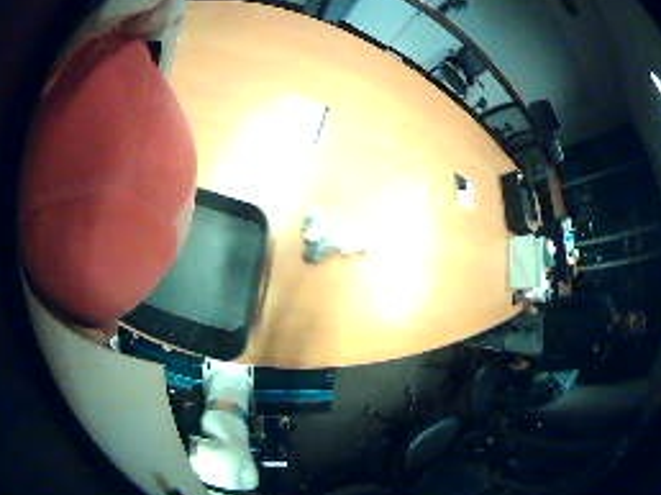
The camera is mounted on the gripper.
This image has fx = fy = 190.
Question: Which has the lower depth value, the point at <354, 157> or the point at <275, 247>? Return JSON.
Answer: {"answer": "point at <275, 247>"}

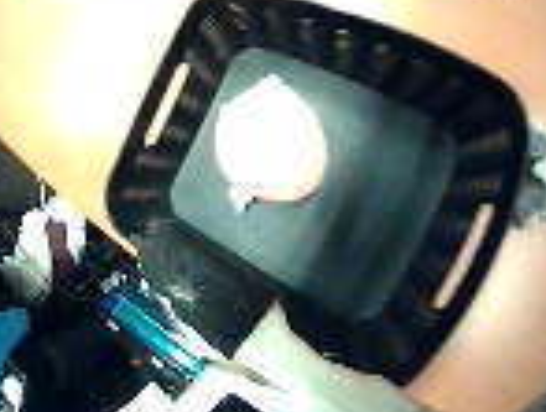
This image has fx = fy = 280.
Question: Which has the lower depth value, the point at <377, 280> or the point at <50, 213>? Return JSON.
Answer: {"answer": "point at <377, 280>"}

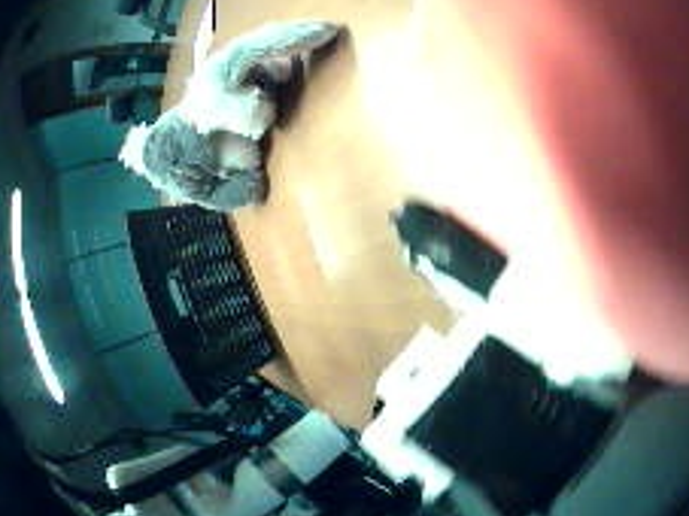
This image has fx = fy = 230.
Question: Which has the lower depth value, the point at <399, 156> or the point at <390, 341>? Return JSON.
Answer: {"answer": "point at <399, 156>"}

